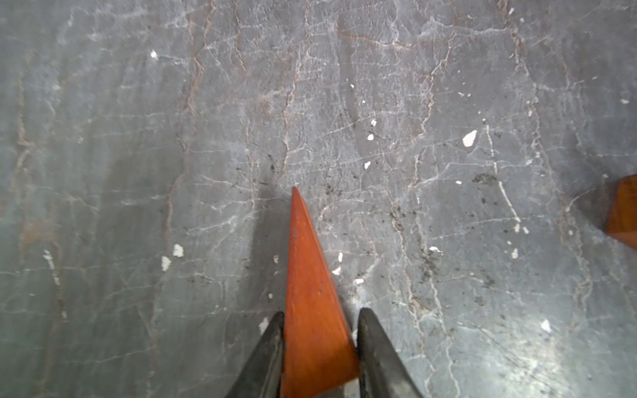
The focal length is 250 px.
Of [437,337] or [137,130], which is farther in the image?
[137,130]

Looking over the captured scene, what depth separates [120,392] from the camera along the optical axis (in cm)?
10.9

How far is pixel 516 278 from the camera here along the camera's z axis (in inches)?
4.10

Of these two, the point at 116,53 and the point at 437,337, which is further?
the point at 116,53

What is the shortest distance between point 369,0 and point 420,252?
0.13 meters

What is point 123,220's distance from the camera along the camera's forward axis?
12.3 centimetres

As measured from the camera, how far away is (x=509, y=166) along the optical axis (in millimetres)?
113

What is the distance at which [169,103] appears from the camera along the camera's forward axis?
0.13 m

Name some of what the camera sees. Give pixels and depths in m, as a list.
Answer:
- dark marbled floor (116,123): 0.134 m
- orange-brown wedge (312,281): 0.084 m

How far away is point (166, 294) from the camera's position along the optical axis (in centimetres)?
11.5

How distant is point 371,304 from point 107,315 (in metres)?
0.12

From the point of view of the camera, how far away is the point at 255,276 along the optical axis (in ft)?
0.37

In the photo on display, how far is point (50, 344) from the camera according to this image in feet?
0.38

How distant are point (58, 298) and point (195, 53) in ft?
0.42

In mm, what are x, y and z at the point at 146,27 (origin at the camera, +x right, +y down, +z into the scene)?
(-101, -95, 145)

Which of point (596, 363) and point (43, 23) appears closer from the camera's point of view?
point (596, 363)

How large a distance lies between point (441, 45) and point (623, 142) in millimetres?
91

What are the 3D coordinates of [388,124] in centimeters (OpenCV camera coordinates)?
(3.4, -3.5, 12.1)
